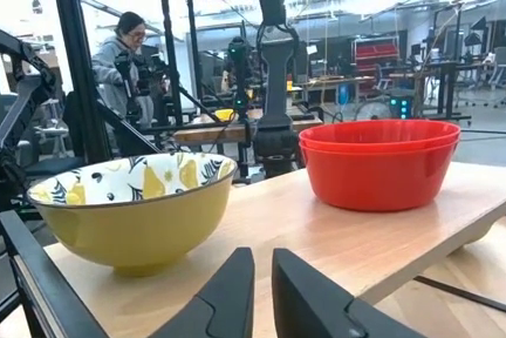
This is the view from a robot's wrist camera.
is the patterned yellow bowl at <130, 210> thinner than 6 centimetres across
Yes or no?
no
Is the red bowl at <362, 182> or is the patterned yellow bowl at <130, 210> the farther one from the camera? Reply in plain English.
The red bowl is more distant.
